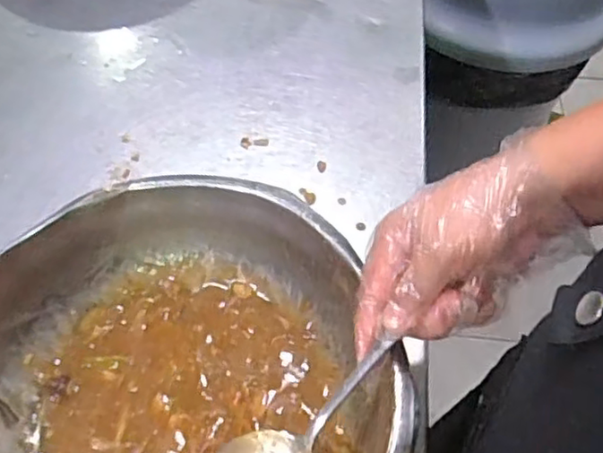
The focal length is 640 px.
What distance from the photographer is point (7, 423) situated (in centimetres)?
43.5

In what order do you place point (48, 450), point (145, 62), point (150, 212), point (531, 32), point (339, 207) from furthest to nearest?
point (531, 32)
point (145, 62)
point (339, 207)
point (150, 212)
point (48, 450)

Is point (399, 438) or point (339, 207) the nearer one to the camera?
point (399, 438)

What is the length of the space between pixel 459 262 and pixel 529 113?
3.270ft

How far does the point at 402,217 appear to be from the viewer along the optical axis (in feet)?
1.21

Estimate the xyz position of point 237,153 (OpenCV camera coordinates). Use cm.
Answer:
(-5.8, -6.7, 57.7)

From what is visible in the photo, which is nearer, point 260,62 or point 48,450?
point 48,450

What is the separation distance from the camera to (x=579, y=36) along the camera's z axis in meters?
1.09

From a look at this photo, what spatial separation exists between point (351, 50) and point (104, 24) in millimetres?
264

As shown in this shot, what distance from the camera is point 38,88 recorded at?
61.8 centimetres

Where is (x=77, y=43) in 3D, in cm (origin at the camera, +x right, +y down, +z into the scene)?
(-23.3, -19.0, 64.5)

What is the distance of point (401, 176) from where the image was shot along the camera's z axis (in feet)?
1.87

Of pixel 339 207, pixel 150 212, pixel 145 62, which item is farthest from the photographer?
pixel 145 62

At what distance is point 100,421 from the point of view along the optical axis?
442mm

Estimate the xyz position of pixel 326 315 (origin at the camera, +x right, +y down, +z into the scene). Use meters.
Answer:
(0.017, 0.060, 0.453)

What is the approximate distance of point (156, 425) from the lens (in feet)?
1.44

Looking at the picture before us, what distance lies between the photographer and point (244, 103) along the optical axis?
61.3 cm

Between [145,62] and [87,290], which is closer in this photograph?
[87,290]

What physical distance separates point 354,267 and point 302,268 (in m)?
0.06

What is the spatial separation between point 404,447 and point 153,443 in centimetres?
17.0

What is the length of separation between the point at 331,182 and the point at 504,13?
0.68m

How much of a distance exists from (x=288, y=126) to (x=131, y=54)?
0.18 metres

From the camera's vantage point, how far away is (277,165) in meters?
0.57
